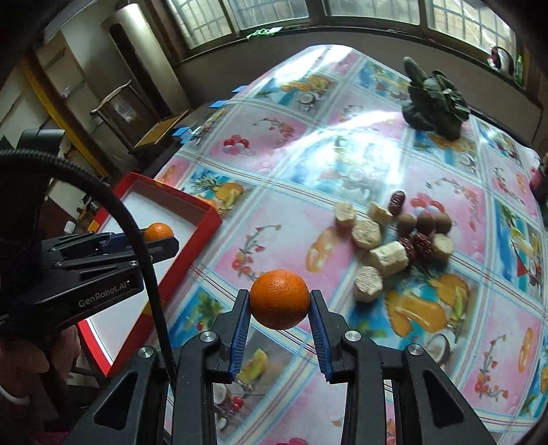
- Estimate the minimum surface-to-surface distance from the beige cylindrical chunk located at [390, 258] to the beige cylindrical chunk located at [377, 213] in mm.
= 25
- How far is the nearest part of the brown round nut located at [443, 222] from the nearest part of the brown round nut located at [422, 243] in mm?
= 18
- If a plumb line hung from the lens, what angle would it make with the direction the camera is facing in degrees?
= 36
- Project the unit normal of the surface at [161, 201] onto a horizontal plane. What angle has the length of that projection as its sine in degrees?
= 3
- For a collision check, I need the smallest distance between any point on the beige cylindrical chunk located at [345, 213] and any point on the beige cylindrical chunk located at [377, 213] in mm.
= 14
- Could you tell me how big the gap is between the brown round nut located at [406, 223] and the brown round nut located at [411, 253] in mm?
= 10
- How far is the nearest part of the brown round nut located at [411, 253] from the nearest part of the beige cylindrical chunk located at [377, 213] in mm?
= 20
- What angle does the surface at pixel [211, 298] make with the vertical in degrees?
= 90
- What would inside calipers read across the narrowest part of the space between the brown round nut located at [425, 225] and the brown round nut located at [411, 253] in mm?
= 18
